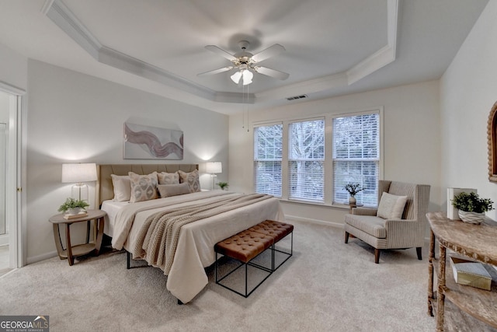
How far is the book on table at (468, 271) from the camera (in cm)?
151.2
